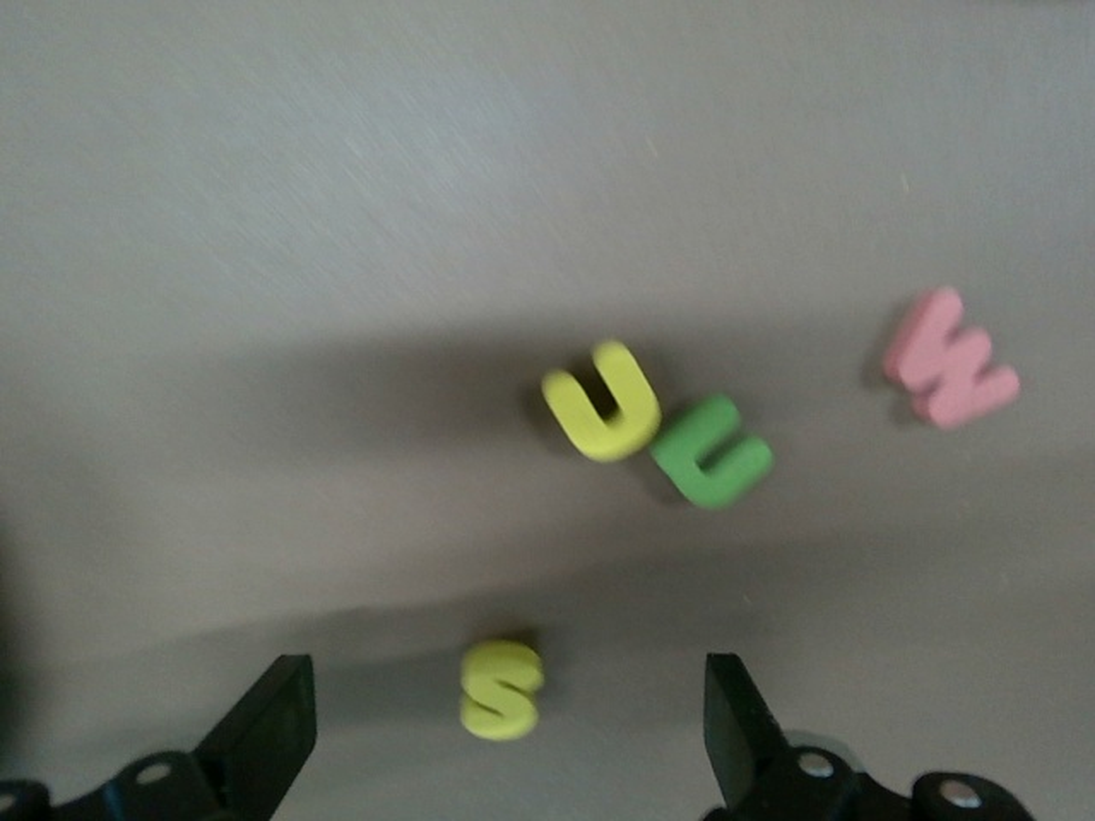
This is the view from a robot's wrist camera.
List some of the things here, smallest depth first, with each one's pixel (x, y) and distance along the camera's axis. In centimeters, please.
- yellow letter U: [635, 419]; 16.2 cm
- pink letter W: [950, 378]; 16.9 cm

